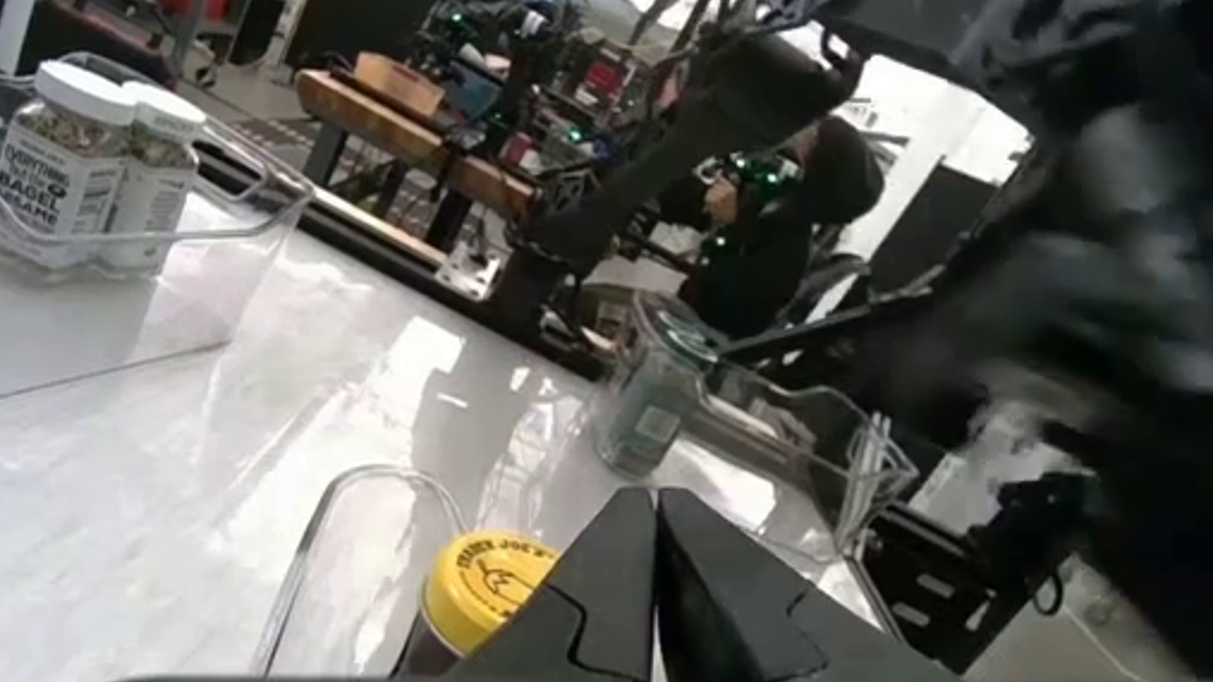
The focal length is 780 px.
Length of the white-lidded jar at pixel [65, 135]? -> 4.2 inches
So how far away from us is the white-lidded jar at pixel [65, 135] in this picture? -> 15.8 inches
